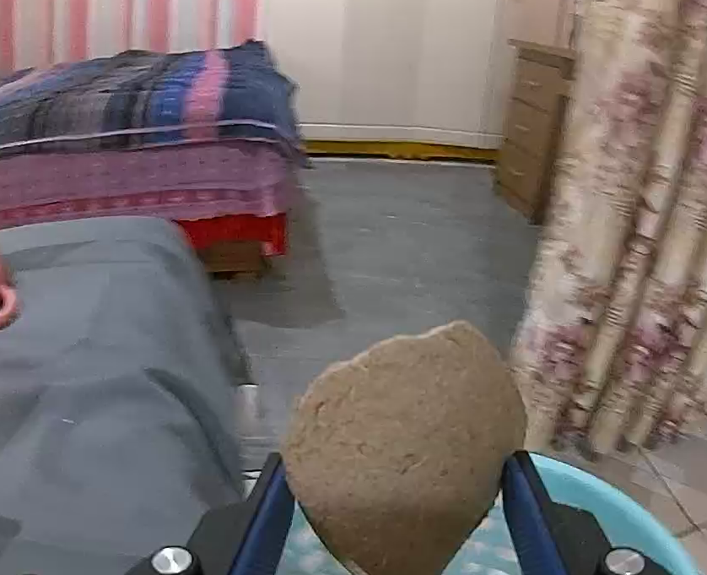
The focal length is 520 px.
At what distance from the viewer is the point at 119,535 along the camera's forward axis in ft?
0.74

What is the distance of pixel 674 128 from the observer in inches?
23.51

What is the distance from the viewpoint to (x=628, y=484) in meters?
0.87

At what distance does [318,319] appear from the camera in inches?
52.18

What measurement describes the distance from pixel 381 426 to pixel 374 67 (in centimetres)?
265.8

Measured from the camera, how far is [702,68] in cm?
55.5

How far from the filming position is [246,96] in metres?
1.25

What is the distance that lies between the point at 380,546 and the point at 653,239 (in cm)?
73.9

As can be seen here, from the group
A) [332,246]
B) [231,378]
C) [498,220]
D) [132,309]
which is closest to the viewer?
[132,309]

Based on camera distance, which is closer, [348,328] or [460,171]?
[348,328]

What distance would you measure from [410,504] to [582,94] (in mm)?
719

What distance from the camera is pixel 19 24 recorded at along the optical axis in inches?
96.48

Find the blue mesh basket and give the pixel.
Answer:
(663, 536)

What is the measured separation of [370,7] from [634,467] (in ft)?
7.65

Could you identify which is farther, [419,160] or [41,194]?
[419,160]

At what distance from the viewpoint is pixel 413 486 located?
0.335 ft

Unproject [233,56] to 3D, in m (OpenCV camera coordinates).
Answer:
(-0.535, -1.008, 2.079)

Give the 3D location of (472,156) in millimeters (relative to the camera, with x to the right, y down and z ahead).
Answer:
(652, -740, 2803)
